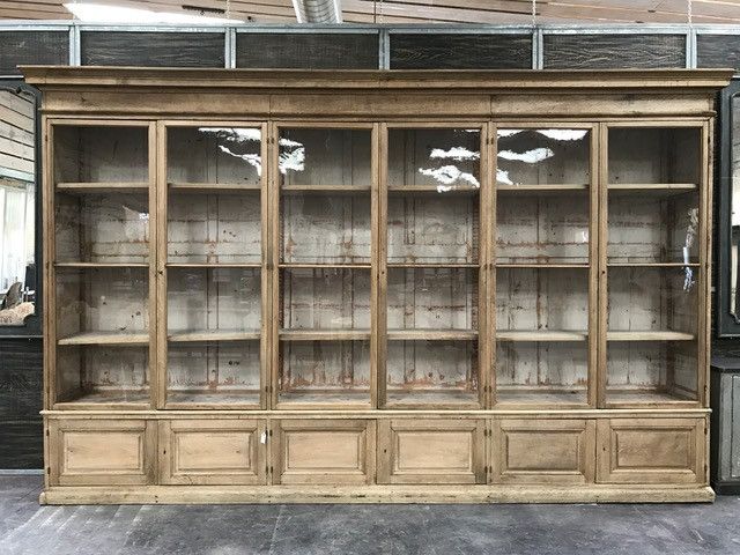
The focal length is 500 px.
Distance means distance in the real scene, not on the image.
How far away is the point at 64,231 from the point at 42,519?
1.71m

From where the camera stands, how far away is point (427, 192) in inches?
130

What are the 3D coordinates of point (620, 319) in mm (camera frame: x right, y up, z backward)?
(1686, -284, -3398)

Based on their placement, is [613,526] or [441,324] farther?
[441,324]

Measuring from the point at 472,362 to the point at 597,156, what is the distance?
1505mm

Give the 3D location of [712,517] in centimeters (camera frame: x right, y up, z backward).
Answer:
(201, -141, -296)

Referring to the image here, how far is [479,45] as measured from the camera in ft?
11.5

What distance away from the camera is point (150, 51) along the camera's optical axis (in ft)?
11.5

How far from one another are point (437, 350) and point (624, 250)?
143cm

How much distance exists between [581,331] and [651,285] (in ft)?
1.94

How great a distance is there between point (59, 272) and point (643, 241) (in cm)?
380

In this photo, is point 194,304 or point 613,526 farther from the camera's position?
point 194,304

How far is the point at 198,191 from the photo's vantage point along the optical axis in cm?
328

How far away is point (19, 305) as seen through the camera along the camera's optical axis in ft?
11.6

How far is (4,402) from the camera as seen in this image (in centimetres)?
354

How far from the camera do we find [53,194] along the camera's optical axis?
3.10 m

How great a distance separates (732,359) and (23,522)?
4.54 m

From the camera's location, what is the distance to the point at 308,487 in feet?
10.2

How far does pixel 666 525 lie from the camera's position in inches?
113

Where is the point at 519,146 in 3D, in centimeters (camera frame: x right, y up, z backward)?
(96, 84, -323)
